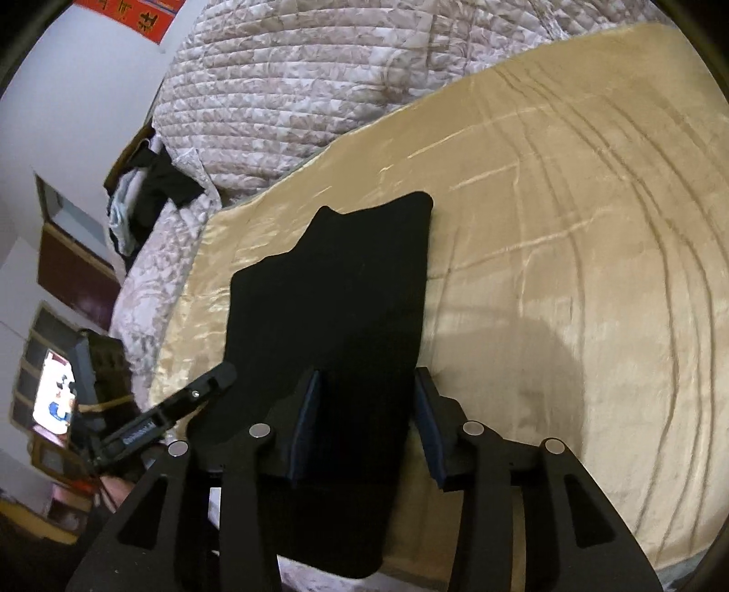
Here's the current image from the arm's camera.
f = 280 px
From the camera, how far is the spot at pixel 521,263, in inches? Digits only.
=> 4.4
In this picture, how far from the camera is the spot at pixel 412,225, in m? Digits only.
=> 0.167
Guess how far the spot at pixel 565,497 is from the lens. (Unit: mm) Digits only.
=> 43
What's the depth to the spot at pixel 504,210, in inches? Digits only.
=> 5.3
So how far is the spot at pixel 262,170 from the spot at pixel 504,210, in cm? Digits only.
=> 53.5
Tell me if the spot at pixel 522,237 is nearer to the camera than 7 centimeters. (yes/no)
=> no
